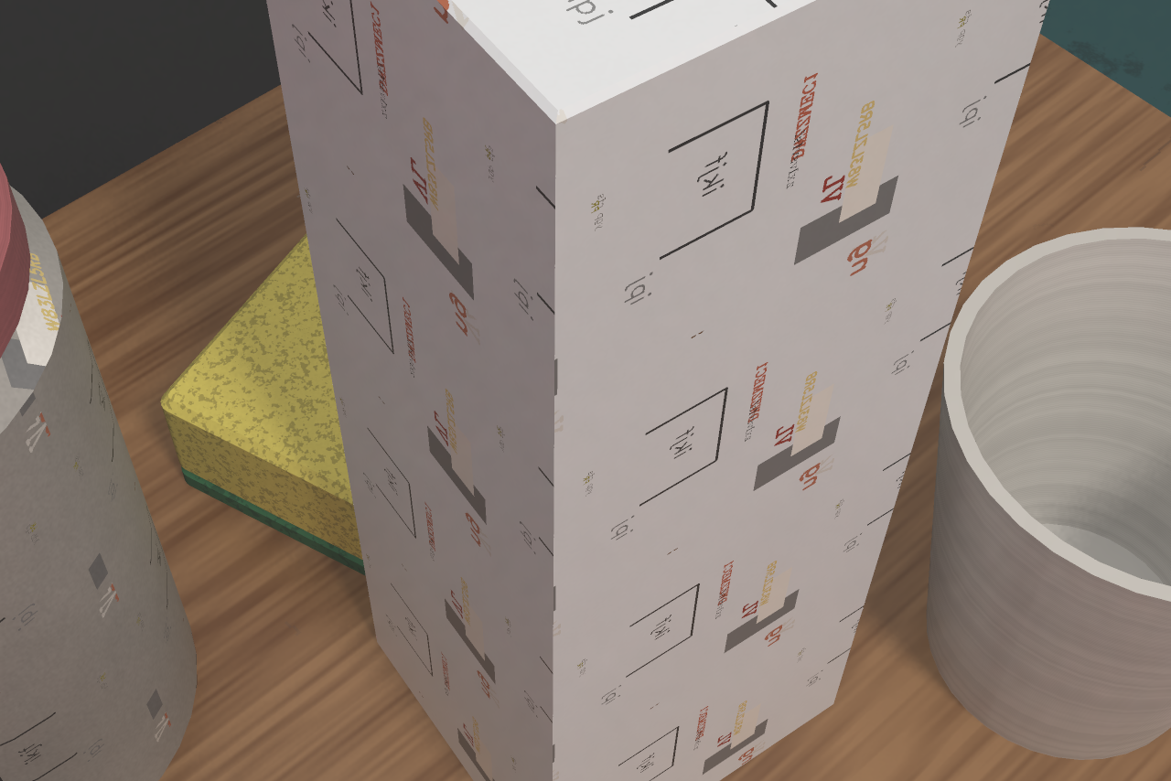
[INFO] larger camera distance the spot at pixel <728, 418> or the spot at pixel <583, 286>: The spot at pixel <728, 418>.
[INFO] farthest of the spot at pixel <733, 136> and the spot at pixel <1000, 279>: The spot at pixel <1000, 279>.
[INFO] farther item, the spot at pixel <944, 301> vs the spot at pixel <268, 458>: The spot at pixel <268, 458>.
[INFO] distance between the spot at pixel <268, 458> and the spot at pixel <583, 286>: 7.4in.
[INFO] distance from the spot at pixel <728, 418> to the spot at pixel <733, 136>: 2.3in.
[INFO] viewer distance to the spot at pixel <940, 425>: 12.4in.
